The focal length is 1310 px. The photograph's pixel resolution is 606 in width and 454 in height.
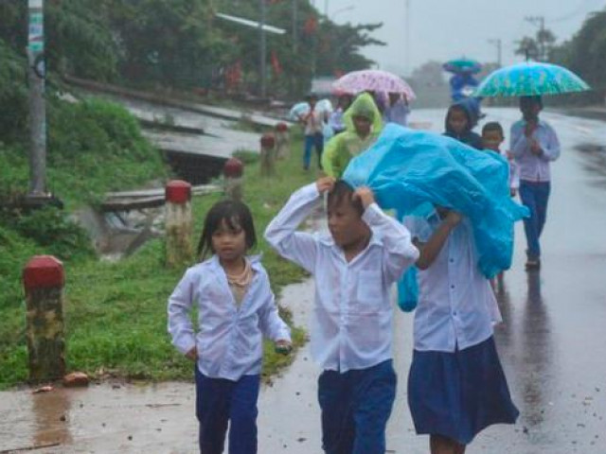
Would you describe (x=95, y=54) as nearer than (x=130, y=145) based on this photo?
Yes

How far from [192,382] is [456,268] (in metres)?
2.81

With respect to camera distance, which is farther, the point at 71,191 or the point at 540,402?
the point at 71,191

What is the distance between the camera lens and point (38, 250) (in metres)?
13.7

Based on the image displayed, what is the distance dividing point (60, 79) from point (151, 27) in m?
19.5

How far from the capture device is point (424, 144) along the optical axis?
5285mm

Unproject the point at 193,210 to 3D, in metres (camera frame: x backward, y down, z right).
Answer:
(-16.34, -0.21, -1.37)

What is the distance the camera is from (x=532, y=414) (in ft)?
22.9

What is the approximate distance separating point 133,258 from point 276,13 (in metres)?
47.3

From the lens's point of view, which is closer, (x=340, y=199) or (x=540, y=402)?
(x=340, y=199)

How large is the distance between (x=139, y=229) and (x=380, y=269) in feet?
41.0

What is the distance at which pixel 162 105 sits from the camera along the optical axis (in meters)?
37.6

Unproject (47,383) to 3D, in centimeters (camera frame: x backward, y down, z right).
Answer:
(-791, 95, -155)

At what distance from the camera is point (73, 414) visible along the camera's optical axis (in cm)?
722

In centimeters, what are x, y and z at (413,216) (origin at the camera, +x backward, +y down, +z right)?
(-551, -5, 46)

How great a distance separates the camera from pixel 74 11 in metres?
19.7

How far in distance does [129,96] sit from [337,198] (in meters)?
32.8

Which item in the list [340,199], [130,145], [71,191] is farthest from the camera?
[130,145]

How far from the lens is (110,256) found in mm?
15977

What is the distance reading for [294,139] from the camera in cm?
3488

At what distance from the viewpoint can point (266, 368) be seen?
8.11 m

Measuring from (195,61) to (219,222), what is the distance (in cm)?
3709

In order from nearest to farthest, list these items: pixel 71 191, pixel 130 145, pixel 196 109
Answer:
pixel 71 191 < pixel 130 145 < pixel 196 109
